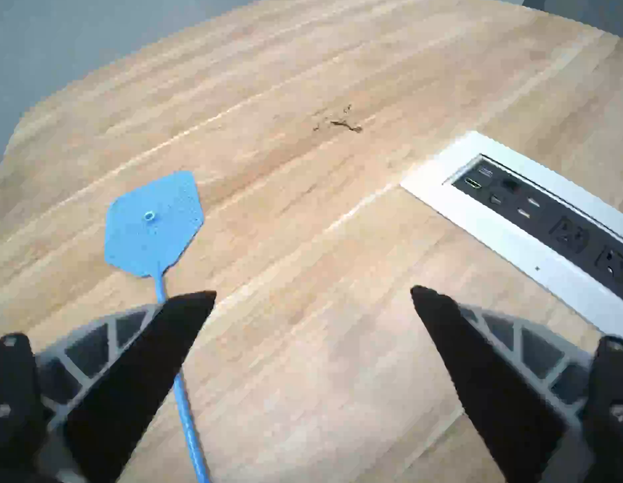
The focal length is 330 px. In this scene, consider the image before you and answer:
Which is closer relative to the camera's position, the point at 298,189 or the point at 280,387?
the point at 280,387

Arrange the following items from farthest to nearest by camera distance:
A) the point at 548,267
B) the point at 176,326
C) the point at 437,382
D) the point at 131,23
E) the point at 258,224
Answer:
1. the point at 131,23
2. the point at 258,224
3. the point at 548,267
4. the point at 437,382
5. the point at 176,326

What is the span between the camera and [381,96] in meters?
0.403

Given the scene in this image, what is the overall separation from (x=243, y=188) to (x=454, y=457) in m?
0.287

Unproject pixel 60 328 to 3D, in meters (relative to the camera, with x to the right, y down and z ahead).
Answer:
(-0.225, 0.081, 0.267)

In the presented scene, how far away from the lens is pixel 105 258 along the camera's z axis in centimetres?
30.8

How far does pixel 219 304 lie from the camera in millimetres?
260

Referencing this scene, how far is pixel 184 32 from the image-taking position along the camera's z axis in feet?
2.367

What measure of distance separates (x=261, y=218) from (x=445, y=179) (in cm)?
18.0

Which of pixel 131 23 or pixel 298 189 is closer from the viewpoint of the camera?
pixel 298 189

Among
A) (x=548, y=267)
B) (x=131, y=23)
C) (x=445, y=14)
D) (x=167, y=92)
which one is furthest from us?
(x=131, y=23)

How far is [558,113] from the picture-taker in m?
0.336

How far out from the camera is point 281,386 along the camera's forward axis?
21.6cm

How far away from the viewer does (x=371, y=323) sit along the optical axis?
0.232 meters

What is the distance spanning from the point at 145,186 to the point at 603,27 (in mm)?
1019

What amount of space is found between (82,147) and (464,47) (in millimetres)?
621

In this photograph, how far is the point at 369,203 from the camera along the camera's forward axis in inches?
11.73

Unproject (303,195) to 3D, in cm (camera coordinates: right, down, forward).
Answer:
(-0.8, -4.5, 31.6)

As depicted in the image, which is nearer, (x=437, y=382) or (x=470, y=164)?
(x=437, y=382)

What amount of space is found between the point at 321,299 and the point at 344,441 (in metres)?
0.097

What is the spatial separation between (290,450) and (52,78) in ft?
7.673

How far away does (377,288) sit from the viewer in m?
0.248

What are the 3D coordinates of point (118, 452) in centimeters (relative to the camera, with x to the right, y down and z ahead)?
(-4.4, 4.9, 6.7)
